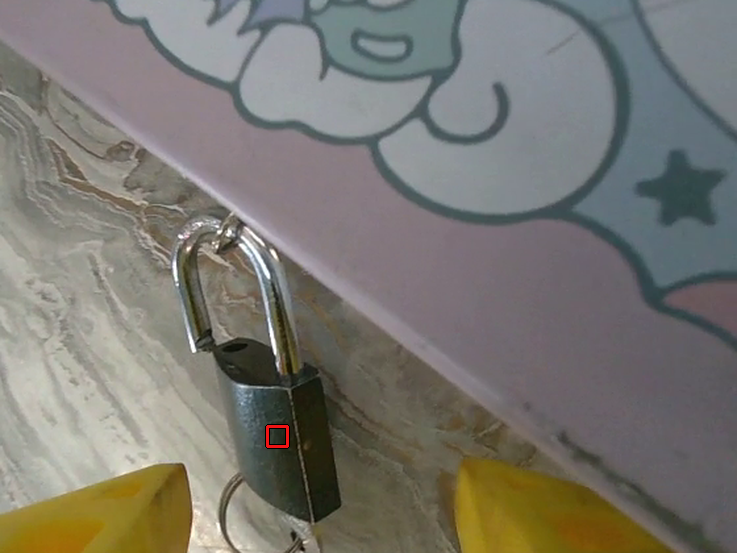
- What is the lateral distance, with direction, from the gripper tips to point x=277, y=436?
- For point x=277, y=436: 0.9cm to the left.
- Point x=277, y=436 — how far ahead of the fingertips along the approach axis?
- 0.9cm ahead.
